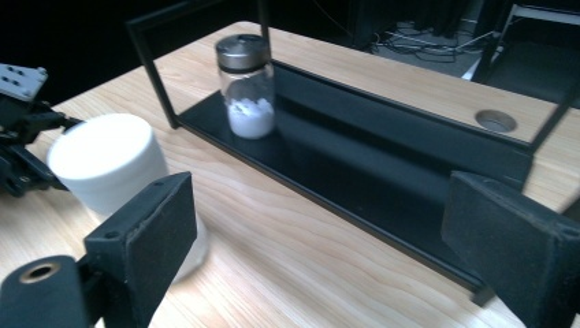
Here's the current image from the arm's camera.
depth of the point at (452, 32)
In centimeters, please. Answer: 218.9 centimeters
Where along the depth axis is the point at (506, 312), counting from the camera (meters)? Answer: 0.229 meters
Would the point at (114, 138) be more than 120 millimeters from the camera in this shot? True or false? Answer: true
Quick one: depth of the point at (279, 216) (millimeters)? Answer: 298 millimeters
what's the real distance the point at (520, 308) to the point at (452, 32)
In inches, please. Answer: 103.0 inches
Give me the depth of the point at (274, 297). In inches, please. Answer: 9.6 inches
